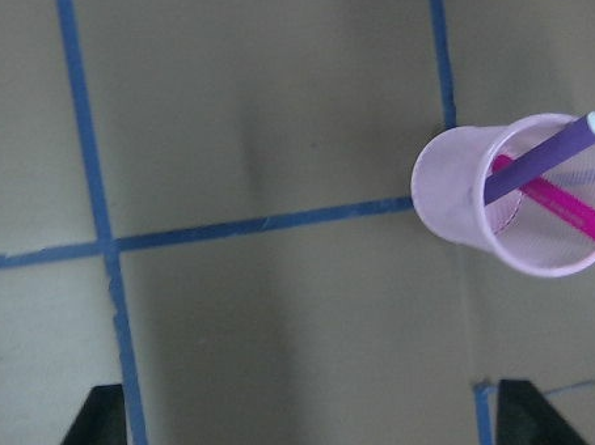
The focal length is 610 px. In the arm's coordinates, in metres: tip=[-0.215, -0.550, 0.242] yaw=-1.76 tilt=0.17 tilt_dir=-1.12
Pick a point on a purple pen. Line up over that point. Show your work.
Purple pen: pixel (593, 127)
Where the gripper would land: (230, 259)
Offset right in the image ≈ 0.179 m
Offset up in the image ≈ 0.078 m
Image right, in the arm's axes = (cos(yaw), sin(yaw)) = (cos(-1.76), sin(-1.76)) = (-0.188, -0.982)
Image up, in the arm's axes = (-sin(yaw), cos(yaw)) = (0.982, -0.188)
Move = offset right · image right + offset up · image up = 0.179 · (-0.188, -0.982) + 0.078 · (0.982, -0.188) = (0.043, -0.190) m
Target = tip + move = (-0.215, -0.550) + (0.043, -0.190) = (-0.172, -0.740) m
Distance to move = √(0.043² + (-0.190)²) = 0.195 m
Lined up already (within 0.02 m)? 0.195 ≥ 0.02, so no
